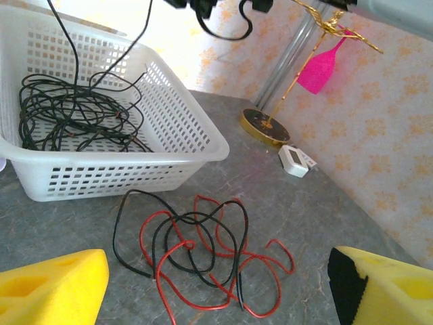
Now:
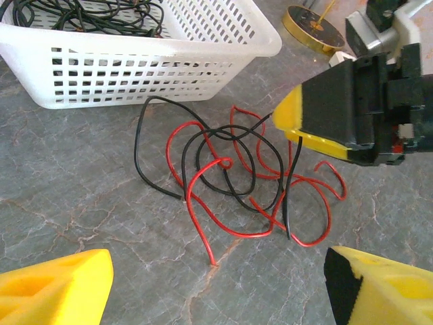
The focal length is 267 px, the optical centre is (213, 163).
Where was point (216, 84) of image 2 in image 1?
[180, 179]
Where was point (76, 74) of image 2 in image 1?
[68, 176]
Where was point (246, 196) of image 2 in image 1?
[207, 272]
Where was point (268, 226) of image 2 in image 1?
[226, 300]
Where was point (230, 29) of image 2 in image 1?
[193, 136]
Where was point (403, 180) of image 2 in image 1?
hidden
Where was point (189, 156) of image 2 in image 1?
[158, 239]
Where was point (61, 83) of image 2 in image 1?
[55, 183]
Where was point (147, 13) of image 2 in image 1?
[126, 120]
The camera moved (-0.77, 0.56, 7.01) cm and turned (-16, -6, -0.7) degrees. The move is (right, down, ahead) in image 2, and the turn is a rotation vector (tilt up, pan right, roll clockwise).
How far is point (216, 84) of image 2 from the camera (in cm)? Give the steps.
Match in image 1: (180, 179)
Lens distortion: small
With the camera's turn undone = (180, 179) rotated by (16, 6, 0.7) degrees = (208, 103)
Shift in y = 103 − 84 = 19 px
Pixels from centre = 103 − 163 = -60 px
Depth = (focal length × move down − pixels from centre × move ahead) / shift = (267 × 0.56 − (-60) × 7.01) / 19 = (149.52 − (-420.6)) / 19 = 570.12 / 19 = 30.0 cm
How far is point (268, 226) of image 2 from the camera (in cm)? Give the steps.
Match in image 1: (226, 300)
Lens distortion: small
With the camera's turn undone = (226, 300) rotated by (16, 6, 0.7) degrees = (251, 217)
Shift in x = 251 − 268 = -17 px
Pixels from centre = 251 − 213 = 38 px
Depth = (focal length × move right − pixels from centre × move ahead) / shift = (267 × (-0.77) − 38 × 7.01) / (-17) = (-205.59 − 266.38) / (-17) = -471.97 / (-17) = 27.8 cm
